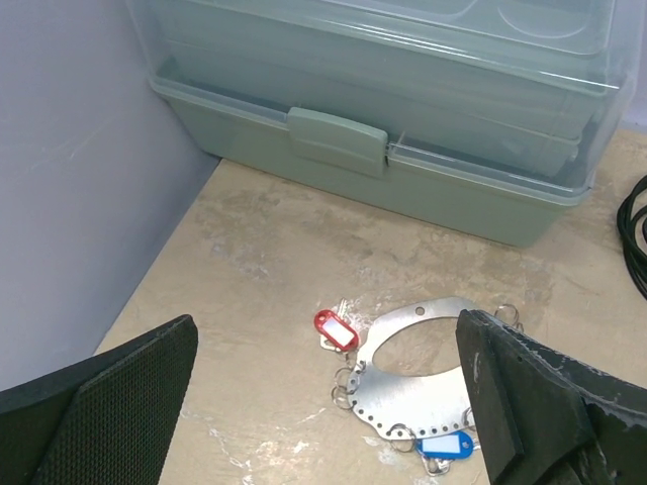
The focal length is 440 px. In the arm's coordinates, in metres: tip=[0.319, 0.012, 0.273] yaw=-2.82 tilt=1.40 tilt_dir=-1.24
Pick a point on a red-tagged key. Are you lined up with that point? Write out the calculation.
Red-tagged key: at (330, 325)
Where the gripper would land if lowered vertically: (355, 436)
Error right in the image ≈ -0.024 m
Error up in the image ≈ 0.098 m
Image right, in the arm's axes = (cos(yaw), sin(yaw)) = (cos(-2.82), sin(-2.82)) = (-0.949, -0.316)
Image up, in the arm's axes = (-sin(yaw), cos(yaw)) = (0.316, -0.949)
Move = error right × image right + error up × image up = -0.024 × (-0.949, -0.316) + 0.098 × (0.316, -0.949) = (0.054, -0.085) m
Goal = tip + move = (0.319, 0.012) + (0.054, -0.085) = (0.373, -0.073) m
Distance to move = √(0.054² + (-0.085)²) = 0.101 m
Lined up (within 0.02 m)? 0.101 ≥ 0.02, so no
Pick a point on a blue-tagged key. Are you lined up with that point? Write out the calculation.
Blue-tagged key: at (452, 447)
Where the gripper would land if lowered vertically: (355, 436)
Error right in the image ≈ 0.080 m
Error up in the image ≈ -0.009 m
Image right, in the arm's axes = (cos(yaw), sin(yaw)) = (cos(-2.82), sin(-2.82)) = (-0.949, -0.316)
Image up, in the arm's axes = (-sin(yaw), cos(yaw)) = (0.316, -0.949)
Move = error right × image right + error up × image up = 0.080 × (-0.949, -0.316) + (-0.009) × (0.316, -0.949) = (-0.079, -0.017) m
Goal = tip + move = (0.319, 0.012) + (-0.079, -0.017) = (0.240, -0.005) m
Distance to move = √((-0.079)² + (-0.017)²) = 0.081 m
Lined up (within 0.02 m)? 0.081 ≥ 0.02, so no
